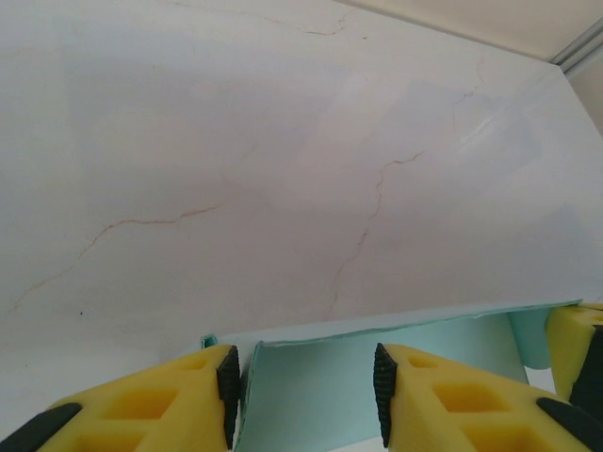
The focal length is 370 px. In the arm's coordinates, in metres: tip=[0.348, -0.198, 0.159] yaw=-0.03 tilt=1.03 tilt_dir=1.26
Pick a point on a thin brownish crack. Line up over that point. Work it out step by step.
Thin brownish crack: pixel (189, 214)
Where the gripper would land: (202, 402)
Gap right in the picture ≈ -0.024 m
Gap up in the picture ≈ 0.115 m
Picture right, in the arm's axes = (cos(yaw), sin(yaw)) = (cos(-0.03), sin(-0.03)) = (1.000, -0.030)
Picture up, in the arm's axes = (-sin(yaw), cos(yaw)) = (0.030, 1.000)
Move = gap right × picture right + gap up × picture up = -0.024 × (1.000, -0.030) + 0.115 × (0.030, 1.000) = (-0.021, 0.116) m
New position = tip + move = (0.348, -0.198) + (-0.021, 0.116) = (0.327, -0.082) m
Length of the move = √((-0.021)² + 0.116²) = 0.118 m
Lined up to begin with (within 0.02 m)? 0.118 ≥ 0.02, so no
